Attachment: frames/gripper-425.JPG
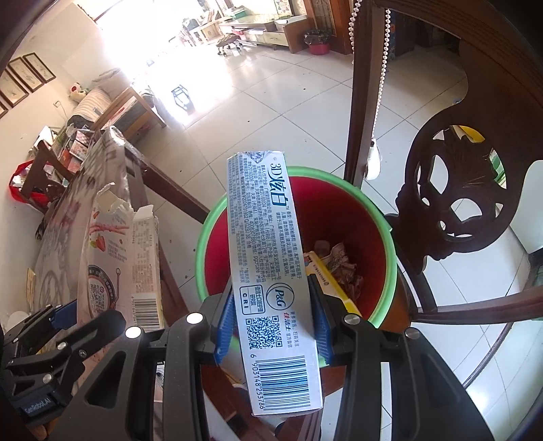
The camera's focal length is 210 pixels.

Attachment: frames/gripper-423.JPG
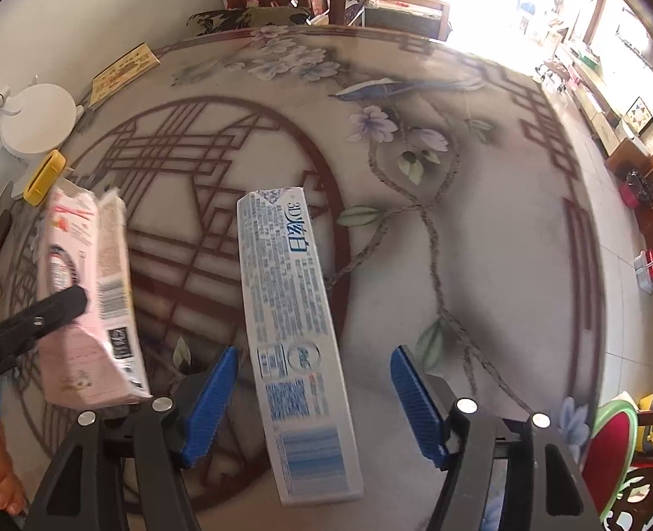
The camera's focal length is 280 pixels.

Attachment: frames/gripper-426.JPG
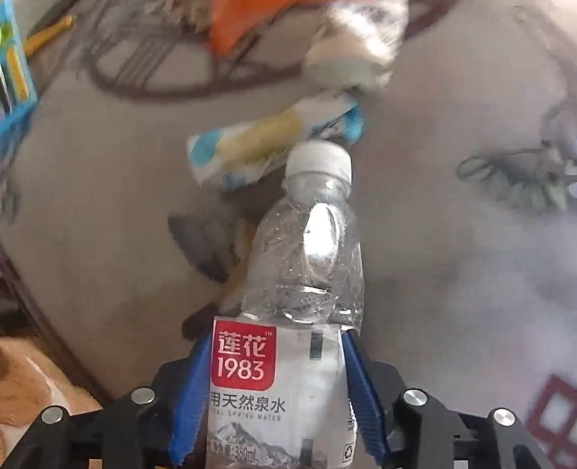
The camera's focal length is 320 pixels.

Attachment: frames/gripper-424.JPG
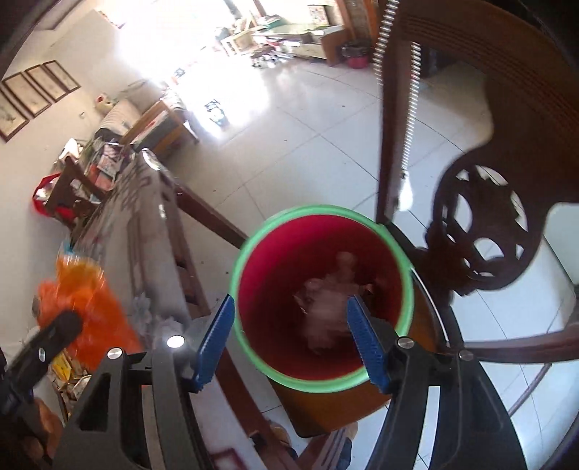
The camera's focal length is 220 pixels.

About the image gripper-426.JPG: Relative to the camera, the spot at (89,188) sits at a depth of 212 millimeters.
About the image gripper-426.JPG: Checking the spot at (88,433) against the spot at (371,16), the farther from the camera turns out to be the spot at (371,16).
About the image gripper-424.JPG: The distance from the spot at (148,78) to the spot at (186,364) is 3794 millimeters.
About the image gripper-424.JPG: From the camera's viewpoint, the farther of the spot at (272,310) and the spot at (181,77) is the spot at (181,77).
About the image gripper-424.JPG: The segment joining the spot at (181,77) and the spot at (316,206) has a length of 5423 millimeters.
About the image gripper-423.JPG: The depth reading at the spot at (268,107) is 240 millimeters.
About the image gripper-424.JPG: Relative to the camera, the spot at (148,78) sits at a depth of 2083 millimeters.
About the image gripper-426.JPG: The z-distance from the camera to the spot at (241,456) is 87 millimeters.
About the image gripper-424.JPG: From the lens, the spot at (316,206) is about 314 millimeters away.
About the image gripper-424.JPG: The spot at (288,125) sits 1477 millimeters from the camera.
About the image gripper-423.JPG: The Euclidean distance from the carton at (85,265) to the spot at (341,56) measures 346 millimeters.
